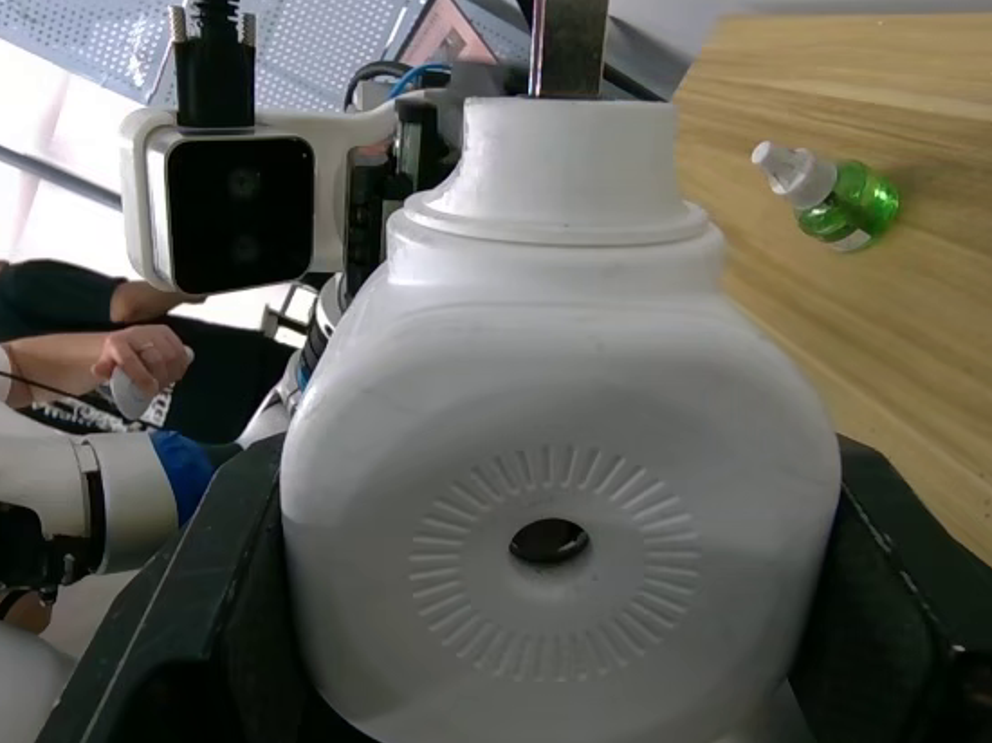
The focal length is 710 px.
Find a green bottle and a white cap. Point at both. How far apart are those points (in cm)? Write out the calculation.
Green bottle: at (845, 202), depth ≈ 38.5 cm
White cap: at (801, 175), depth ≈ 38.2 cm
Offset in the image plane ≈ 2.9 cm
Depth offset = 38.5 - 38.2 = 0.3 cm
Straight-line distance = √(offset in the image plane² + depth offset²) = √(2.9² + 0.3²) = 2.9 cm
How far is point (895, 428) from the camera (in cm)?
33.9
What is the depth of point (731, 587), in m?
0.072
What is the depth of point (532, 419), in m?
0.066
